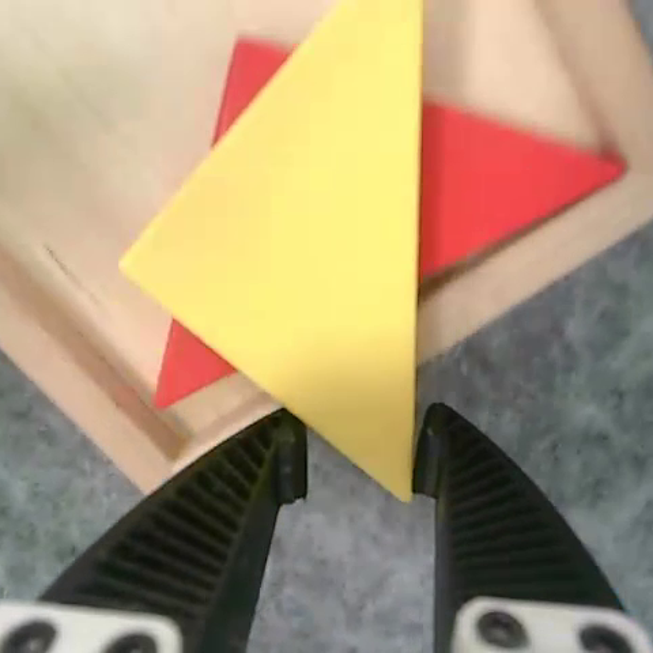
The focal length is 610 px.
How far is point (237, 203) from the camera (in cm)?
10.9
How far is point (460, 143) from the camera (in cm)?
11.4
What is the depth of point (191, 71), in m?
0.111
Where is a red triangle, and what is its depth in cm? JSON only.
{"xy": [499, 184], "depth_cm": 11.7}
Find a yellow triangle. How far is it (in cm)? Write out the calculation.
Location: (308, 286)
Opposite edges: (132, 246), (418, 251)
Apparent size = √((418 - 132)² + (251 - 246)²) = 286 px
Real size ≈ 5.2 cm
Depth = focal length × real size / apparent size = 610 × 5.2 / 286 = 11.1 cm
